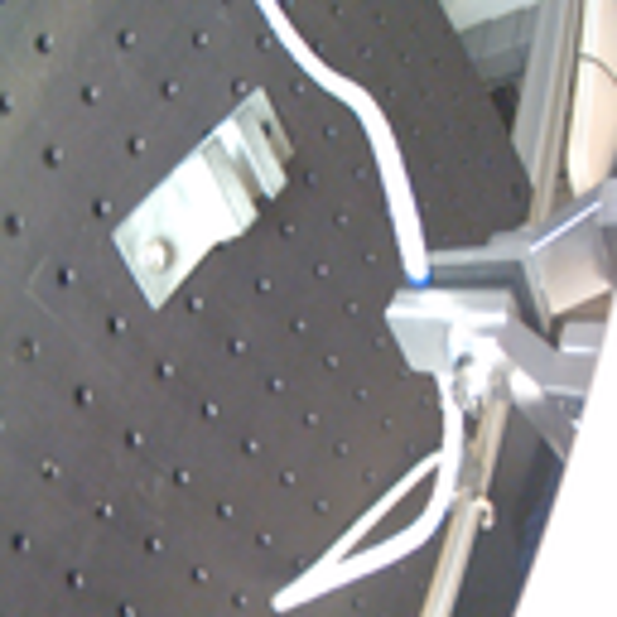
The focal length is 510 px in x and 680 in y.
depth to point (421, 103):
12.0 in
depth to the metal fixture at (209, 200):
7.7 in
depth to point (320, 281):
9.9 in
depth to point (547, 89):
18.4 in
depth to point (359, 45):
10.8 in
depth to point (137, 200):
7.7 in
